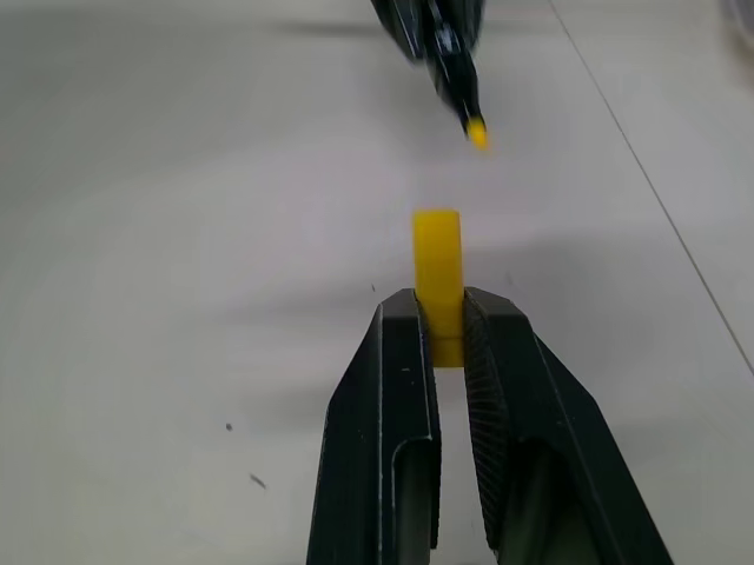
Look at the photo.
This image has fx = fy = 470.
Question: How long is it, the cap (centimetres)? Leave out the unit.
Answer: 3.1

